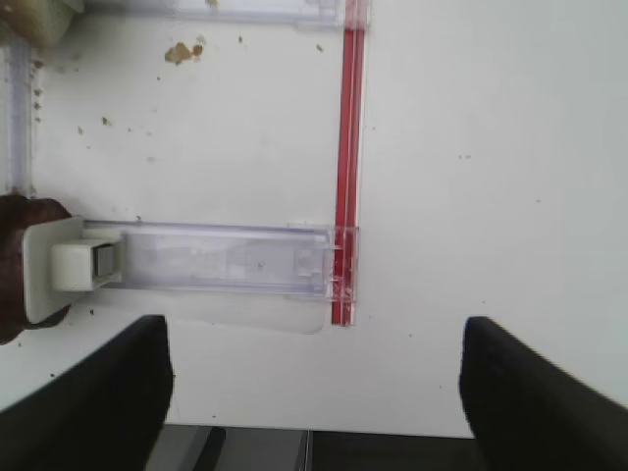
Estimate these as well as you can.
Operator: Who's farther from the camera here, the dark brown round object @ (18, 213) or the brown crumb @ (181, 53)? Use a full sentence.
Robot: When the dark brown round object @ (18, 213) and the brown crumb @ (181, 53) are compared by camera distance, the farther is the brown crumb.
